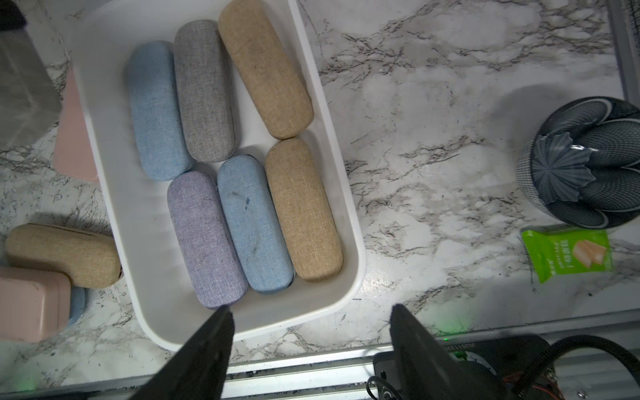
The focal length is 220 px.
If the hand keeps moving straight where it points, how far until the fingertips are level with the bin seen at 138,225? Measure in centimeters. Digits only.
15.3
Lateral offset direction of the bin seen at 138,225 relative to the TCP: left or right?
left
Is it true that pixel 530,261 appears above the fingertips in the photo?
yes
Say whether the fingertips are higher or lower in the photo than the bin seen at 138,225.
lower
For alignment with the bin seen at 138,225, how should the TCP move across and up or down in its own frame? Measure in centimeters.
20.4 left / 5.6 down
